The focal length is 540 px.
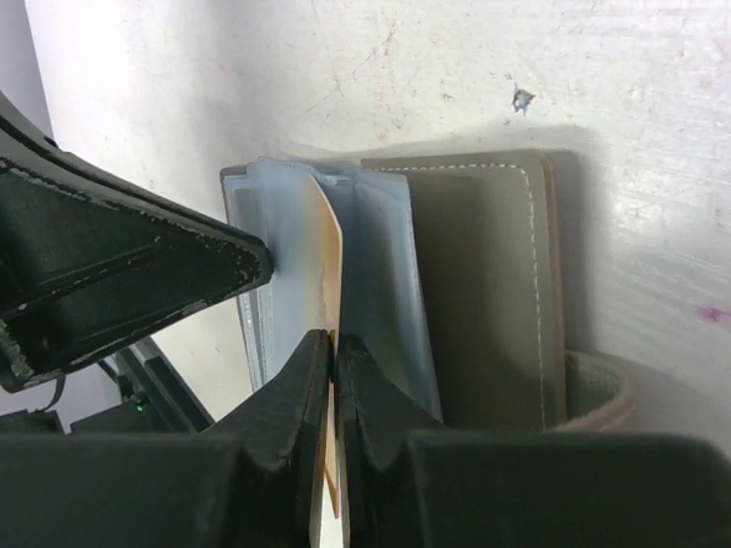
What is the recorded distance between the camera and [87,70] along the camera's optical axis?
14.42 inches

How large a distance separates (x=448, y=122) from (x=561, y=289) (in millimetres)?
46

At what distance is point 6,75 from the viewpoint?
511mm

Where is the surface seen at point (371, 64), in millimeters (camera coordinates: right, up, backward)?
(2, 55, -143)

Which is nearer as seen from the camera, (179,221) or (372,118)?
(372,118)

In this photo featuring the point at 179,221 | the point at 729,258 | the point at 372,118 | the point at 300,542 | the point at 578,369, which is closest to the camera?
the point at 300,542

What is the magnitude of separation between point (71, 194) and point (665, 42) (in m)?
0.149

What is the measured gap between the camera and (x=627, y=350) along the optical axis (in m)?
0.107

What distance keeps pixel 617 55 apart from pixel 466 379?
0.268 feet

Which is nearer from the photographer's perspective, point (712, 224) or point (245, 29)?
point (712, 224)

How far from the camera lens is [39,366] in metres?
0.158

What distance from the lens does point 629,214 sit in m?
0.100

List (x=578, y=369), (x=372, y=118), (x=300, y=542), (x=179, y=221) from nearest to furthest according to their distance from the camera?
(x=300, y=542), (x=578, y=369), (x=372, y=118), (x=179, y=221)

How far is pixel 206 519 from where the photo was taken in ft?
0.099

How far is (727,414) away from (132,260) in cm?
15.6

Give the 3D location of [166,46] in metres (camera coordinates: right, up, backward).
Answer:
(-0.092, 0.105, -0.246)

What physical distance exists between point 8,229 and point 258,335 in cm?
10.6

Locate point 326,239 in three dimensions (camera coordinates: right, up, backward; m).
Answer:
(-0.011, 0.010, -0.153)

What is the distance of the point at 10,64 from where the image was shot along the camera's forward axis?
1.676 feet

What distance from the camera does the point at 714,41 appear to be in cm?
8.3

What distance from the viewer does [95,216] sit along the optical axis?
15.9cm

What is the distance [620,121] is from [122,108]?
12.07 inches

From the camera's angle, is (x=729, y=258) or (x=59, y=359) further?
(x=59, y=359)
